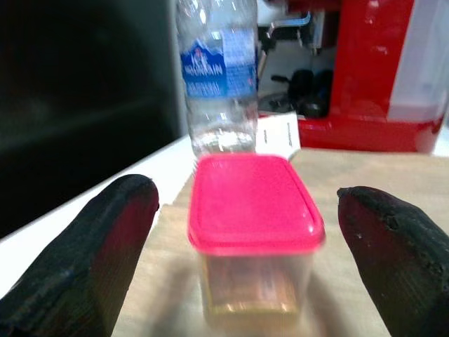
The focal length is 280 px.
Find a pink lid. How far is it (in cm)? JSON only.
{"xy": [253, 207], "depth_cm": 13.3}
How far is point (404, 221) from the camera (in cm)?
7.0
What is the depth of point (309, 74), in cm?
51.2
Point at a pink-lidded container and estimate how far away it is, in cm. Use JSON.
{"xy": [256, 228], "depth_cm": 11.8}
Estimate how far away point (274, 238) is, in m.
0.112
